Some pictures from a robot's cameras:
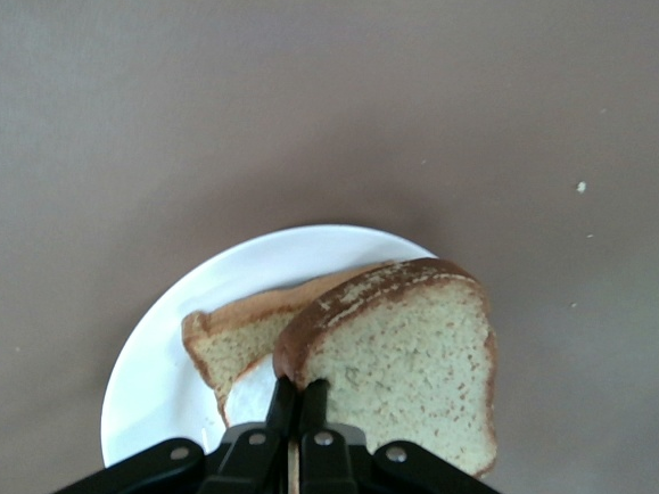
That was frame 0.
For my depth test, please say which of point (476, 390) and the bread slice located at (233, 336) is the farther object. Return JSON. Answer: {"estimate": "bread slice located at (233, 336)"}
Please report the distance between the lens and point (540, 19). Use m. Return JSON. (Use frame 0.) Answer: {"estimate_m": 0.258}
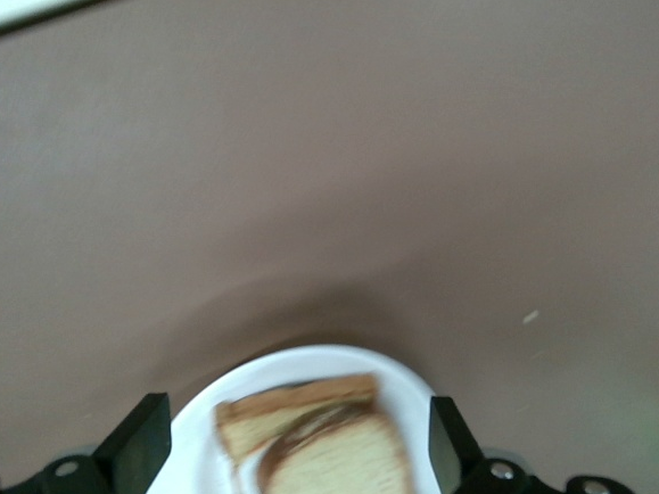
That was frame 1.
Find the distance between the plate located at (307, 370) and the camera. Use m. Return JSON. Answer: {"estimate_m": 0.308}
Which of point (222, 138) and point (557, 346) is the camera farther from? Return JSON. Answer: {"estimate": "point (557, 346)"}
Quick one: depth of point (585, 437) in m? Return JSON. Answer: {"estimate_m": 0.406}
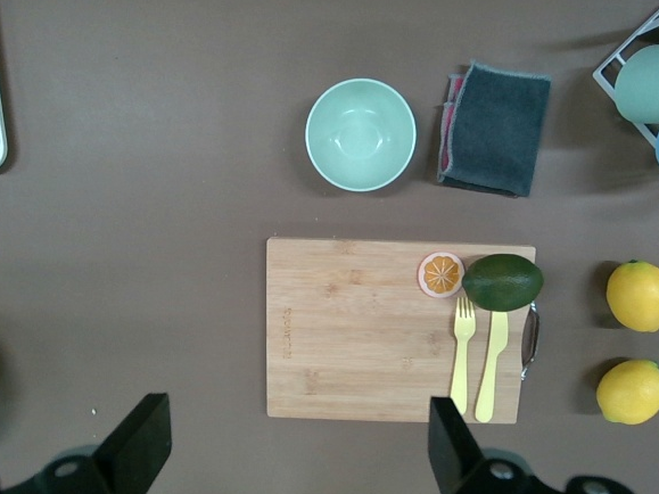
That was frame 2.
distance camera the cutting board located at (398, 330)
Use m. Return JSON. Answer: {"estimate_m": 0.558}
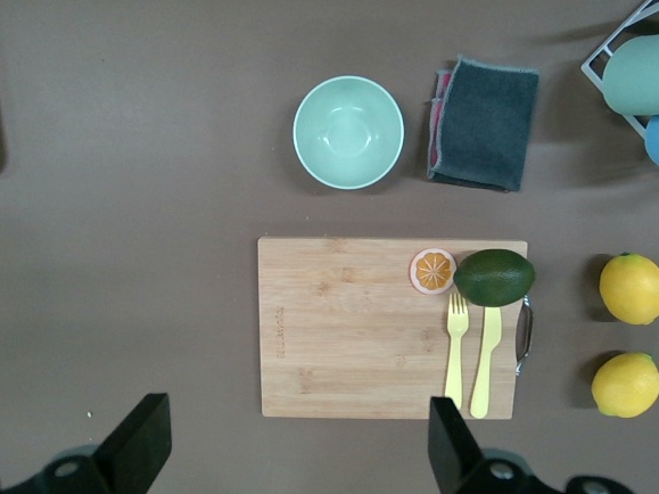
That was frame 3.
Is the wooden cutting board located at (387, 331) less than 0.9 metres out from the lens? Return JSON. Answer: {"estimate": true}
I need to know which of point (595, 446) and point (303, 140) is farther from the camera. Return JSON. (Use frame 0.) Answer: {"estimate": "point (595, 446)"}
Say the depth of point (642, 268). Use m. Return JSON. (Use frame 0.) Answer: {"estimate_m": 0.321}
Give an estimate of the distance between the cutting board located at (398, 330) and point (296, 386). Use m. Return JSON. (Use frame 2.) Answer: {"estimate_m": 0.152}
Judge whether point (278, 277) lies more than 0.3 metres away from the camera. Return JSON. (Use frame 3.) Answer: {"estimate": true}
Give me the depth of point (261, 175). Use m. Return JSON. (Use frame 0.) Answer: {"estimate_m": 0.242}
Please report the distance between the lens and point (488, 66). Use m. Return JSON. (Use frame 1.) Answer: {"estimate_m": 0.324}
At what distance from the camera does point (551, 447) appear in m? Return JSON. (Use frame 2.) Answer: {"estimate_m": 0.590}
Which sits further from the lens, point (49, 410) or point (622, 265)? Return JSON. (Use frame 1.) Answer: {"estimate": "point (622, 265)"}
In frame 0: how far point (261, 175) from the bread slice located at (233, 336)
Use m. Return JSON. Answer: {"estimate_m": 0.087}
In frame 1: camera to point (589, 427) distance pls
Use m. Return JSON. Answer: {"estimate_m": 0.404}
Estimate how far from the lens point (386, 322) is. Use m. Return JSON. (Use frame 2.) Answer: {"estimate_m": 0.557}
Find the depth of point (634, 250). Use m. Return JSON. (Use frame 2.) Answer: {"estimate_m": 0.546}
